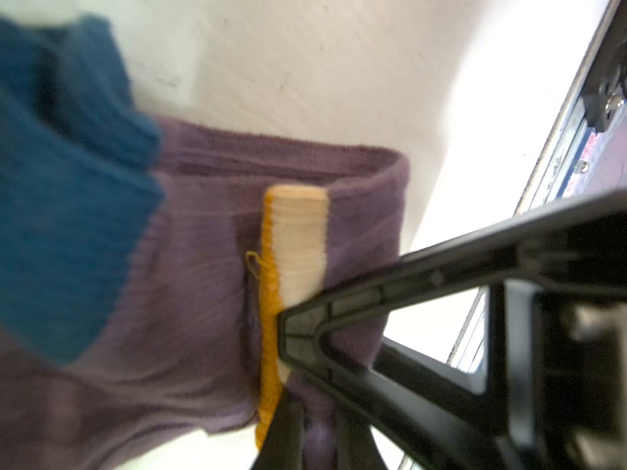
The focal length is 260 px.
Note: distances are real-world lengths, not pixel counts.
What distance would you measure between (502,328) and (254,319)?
0.068 metres

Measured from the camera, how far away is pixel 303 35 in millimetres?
73

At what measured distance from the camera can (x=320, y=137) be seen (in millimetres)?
85

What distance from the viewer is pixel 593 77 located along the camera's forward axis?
0.188 m

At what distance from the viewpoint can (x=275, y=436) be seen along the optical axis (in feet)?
0.211

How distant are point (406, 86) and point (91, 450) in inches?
5.70

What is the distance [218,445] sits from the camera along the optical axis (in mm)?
98

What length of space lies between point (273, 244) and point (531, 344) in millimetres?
61

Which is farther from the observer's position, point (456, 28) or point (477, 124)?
point (477, 124)

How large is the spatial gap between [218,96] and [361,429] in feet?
0.282

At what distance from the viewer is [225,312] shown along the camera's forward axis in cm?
7.6

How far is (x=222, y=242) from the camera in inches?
2.84

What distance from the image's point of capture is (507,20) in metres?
0.121

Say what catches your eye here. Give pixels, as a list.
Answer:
- purple sock (196, 284)

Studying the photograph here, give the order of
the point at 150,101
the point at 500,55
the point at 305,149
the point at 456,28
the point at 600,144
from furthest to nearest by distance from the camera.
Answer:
1. the point at 600,144
2. the point at 500,55
3. the point at 456,28
4. the point at 305,149
5. the point at 150,101

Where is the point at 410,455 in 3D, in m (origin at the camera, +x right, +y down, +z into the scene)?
(0.024, 0.051, 0.064)

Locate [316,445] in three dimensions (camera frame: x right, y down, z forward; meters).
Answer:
(0.001, 0.055, 0.073)

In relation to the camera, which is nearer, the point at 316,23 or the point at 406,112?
the point at 316,23
